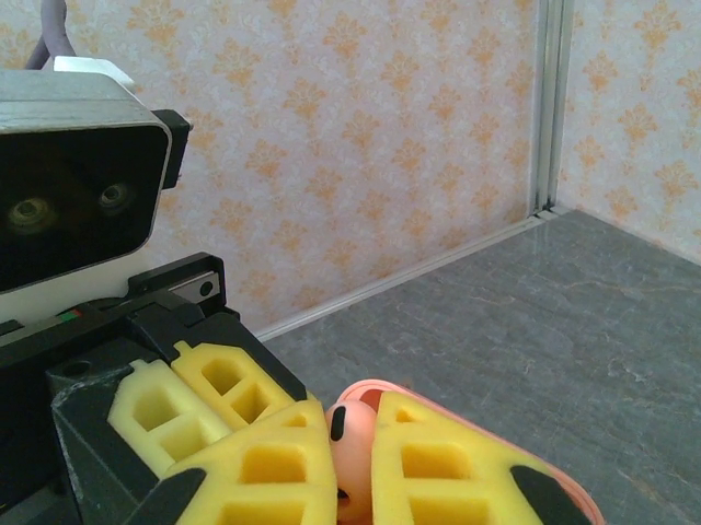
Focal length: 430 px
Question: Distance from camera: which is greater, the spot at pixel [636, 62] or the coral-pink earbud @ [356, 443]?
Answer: The spot at pixel [636, 62].

